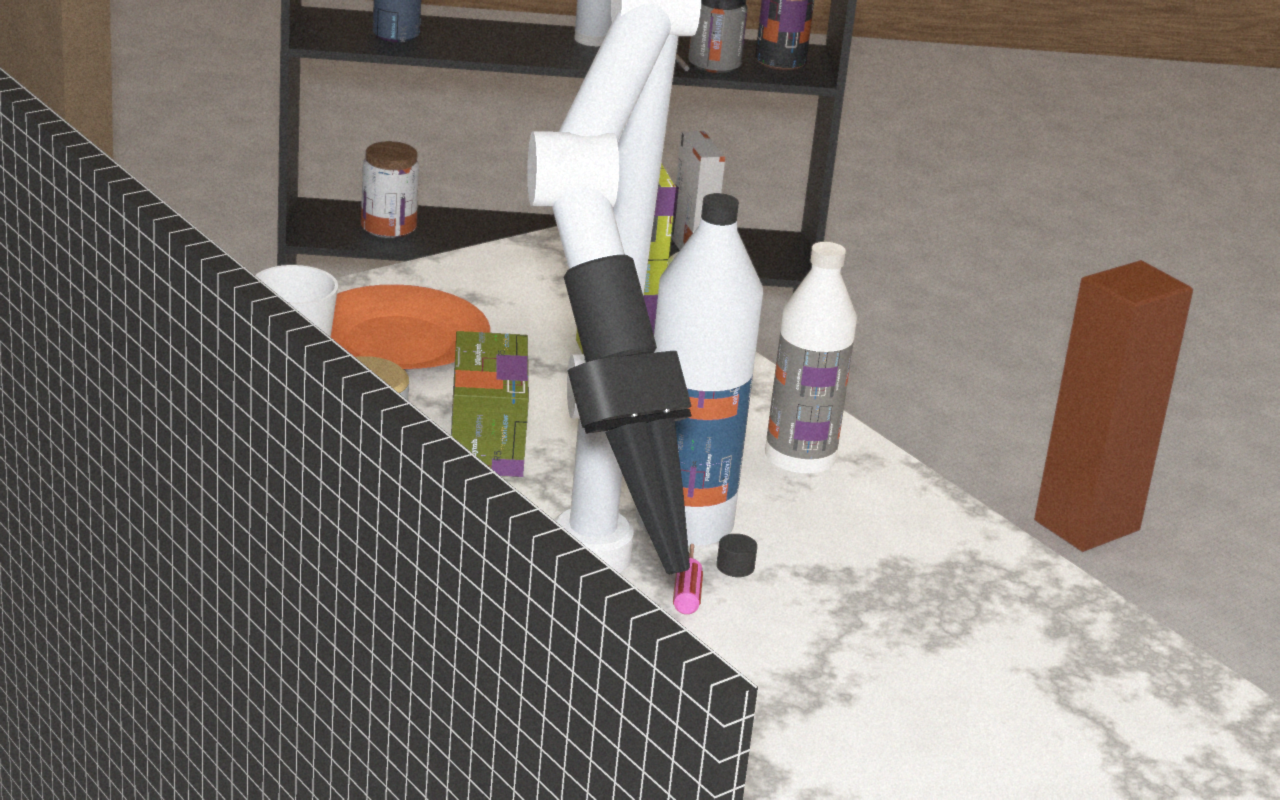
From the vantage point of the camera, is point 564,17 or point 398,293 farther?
point 564,17

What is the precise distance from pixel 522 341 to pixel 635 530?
230 millimetres

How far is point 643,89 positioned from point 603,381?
10.40 inches

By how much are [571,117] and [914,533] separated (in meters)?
0.626

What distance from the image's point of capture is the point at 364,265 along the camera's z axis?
4147mm

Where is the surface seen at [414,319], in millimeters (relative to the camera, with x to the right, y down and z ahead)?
(-227, -81, 2423)

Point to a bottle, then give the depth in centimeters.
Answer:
(712, 362), 201.7 centimeters

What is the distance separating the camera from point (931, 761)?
73.37 inches

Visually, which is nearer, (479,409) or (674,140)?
(479,409)

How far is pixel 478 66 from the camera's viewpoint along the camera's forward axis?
3348 mm

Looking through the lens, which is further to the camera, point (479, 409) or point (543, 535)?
point (479, 409)

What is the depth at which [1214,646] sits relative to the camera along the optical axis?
3342mm

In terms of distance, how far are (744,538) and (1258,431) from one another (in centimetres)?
204.1

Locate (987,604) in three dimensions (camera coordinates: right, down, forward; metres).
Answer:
(0.298, 0.175, 2.064)

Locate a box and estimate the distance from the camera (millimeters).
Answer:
[492,398], 2139 millimeters

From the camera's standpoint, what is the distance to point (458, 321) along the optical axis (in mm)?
2412

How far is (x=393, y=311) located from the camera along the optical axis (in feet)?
7.969

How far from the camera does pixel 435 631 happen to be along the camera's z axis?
144.6cm

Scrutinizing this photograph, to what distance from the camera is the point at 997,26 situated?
5345mm
